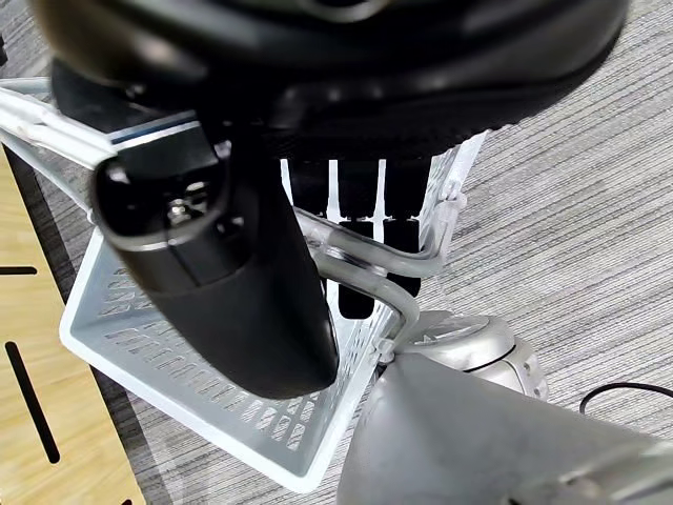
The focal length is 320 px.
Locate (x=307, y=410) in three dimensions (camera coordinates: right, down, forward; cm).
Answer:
(-3.0, 15.4, 32.8)

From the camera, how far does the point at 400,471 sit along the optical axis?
0.132 meters

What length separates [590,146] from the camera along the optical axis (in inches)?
20.66

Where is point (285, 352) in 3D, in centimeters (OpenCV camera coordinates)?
(-1.2, 2.1, 7.4)

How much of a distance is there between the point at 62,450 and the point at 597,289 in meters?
0.889

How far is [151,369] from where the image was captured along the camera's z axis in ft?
1.022

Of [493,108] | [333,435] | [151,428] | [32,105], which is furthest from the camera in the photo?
[151,428]

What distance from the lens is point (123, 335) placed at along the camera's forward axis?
32.9 cm

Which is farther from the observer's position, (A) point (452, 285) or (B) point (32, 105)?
(A) point (452, 285)

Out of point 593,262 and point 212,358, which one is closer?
point 212,358

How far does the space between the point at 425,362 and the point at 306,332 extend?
0.200 metres

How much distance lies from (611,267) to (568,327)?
118mm

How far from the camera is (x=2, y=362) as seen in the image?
0.472 m

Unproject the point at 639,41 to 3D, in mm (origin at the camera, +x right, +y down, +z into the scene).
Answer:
(510, -371, 518)

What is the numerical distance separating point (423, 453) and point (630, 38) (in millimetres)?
755

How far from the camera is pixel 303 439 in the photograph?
29.2cm

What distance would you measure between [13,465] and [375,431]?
562mm

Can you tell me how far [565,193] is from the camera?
1.732ft

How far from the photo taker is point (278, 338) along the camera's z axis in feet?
0.230

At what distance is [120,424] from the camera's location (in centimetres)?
65.5

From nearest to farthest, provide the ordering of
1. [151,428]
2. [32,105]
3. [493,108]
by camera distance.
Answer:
1. [493,108]
2. [32,105]
3. [151,428]

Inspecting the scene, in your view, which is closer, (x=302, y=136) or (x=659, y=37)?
(x=302, y=136)

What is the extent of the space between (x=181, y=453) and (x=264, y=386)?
710mm
